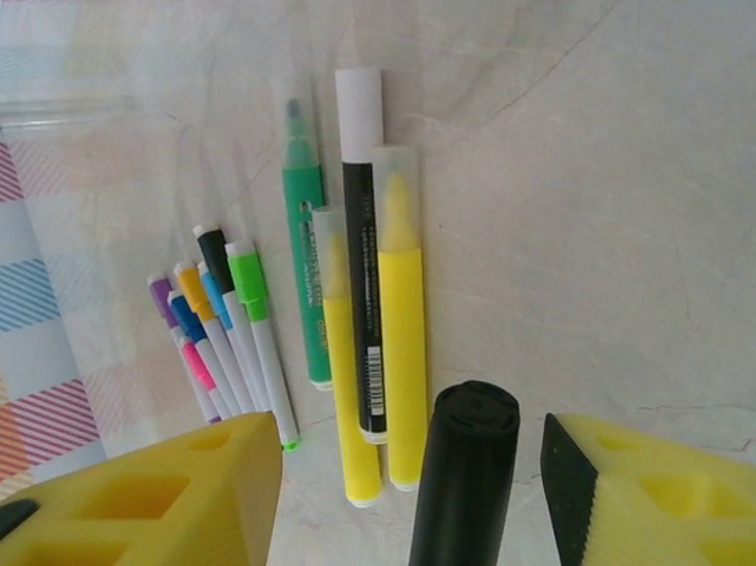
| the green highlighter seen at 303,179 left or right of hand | left |
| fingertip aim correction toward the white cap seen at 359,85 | left by 1.7 centimeters; up by 3.7 centimeters |
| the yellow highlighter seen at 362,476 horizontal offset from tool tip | left by 1.9 centimeters |
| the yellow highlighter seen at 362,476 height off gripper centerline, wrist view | down by 12.1 centimeters |
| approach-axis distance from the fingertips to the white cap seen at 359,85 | 11.7 centimeters |
